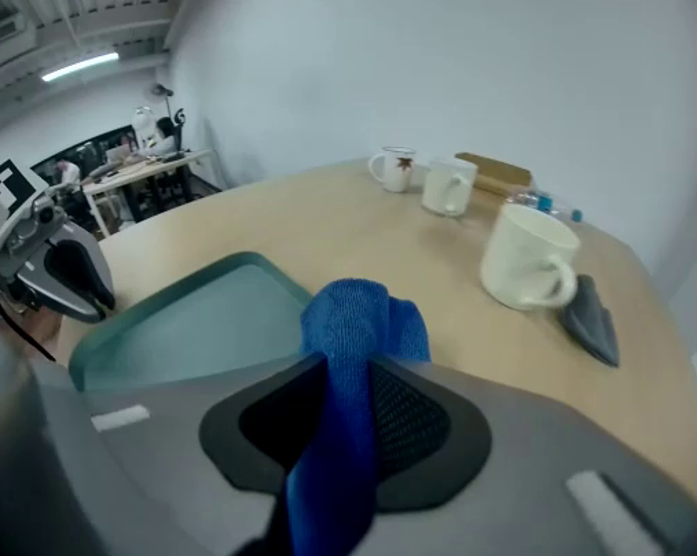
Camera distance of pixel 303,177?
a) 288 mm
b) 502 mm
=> b
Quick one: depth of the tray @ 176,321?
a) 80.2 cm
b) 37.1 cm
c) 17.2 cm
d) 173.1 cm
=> c
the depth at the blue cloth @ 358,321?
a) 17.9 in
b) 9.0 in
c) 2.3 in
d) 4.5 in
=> d
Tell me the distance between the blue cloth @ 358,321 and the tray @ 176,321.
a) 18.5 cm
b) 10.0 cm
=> a
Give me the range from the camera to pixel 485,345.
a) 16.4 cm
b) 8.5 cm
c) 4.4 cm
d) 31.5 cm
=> a
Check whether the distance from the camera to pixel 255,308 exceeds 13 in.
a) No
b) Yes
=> a
